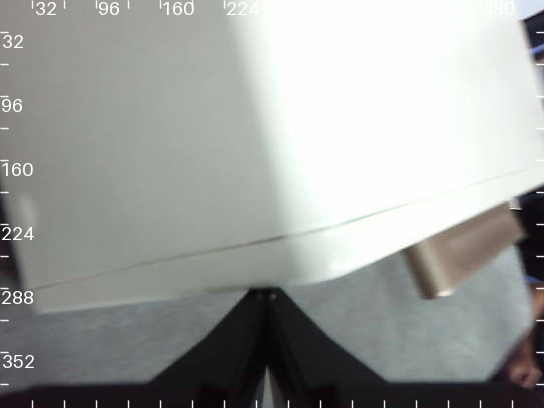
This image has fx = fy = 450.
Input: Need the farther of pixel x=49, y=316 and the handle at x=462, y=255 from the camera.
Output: Pixel x=49, y=316
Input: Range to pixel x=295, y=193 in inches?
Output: Approximately 4.3 in
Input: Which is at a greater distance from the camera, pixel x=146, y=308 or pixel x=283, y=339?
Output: Pixel x=146, y=308
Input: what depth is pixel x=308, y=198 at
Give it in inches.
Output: Approximately 4.3 in
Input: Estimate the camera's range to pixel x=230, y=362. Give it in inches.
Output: Approximately 3.4 in
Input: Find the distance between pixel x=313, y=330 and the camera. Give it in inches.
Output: Approximately 3.9 in
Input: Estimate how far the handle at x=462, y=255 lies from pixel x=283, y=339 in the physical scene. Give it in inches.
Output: Approximately 5.3 in
